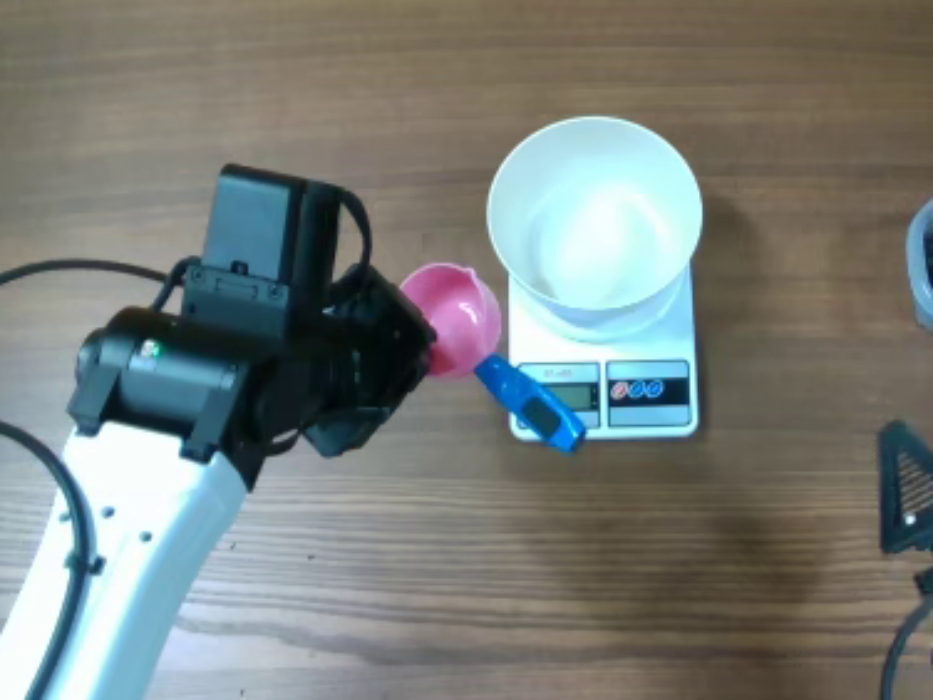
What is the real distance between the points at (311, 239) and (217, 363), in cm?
9.8
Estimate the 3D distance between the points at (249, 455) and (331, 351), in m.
0.109
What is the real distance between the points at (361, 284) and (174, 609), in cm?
23.6
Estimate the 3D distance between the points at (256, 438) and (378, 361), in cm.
14.2
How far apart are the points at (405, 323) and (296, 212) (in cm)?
11.7
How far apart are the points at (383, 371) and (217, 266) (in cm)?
13.5
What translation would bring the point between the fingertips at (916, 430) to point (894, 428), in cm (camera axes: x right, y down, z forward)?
-2.7, -0.3, -4.4
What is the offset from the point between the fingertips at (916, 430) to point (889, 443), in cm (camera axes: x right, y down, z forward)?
-3.0, 0.7, -4.3
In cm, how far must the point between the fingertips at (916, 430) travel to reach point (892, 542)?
9.9
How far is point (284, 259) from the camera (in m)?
0.533
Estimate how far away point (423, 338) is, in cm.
63.4
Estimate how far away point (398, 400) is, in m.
0.665
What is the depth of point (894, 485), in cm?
69.5
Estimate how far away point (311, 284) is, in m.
0.555
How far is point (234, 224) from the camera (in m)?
0.525
